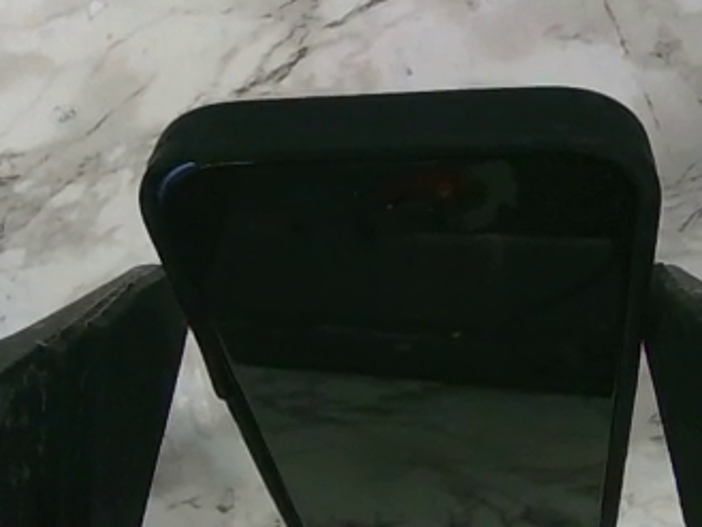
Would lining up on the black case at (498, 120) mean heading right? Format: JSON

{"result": true}

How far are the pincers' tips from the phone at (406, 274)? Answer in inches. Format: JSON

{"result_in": 0.8}

